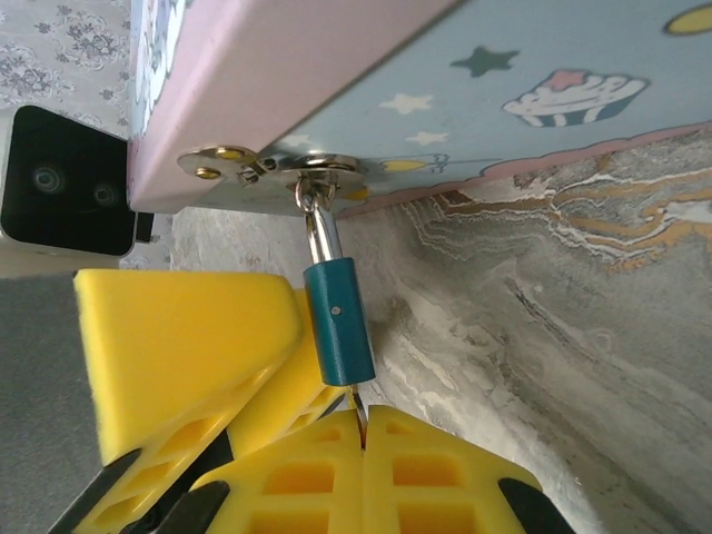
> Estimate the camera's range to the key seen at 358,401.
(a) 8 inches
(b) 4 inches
b
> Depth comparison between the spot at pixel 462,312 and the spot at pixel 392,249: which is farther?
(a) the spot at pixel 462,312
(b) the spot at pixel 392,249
b
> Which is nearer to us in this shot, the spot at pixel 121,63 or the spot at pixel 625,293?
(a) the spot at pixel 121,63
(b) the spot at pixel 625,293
b
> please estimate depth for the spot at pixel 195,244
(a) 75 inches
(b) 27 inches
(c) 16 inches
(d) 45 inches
c
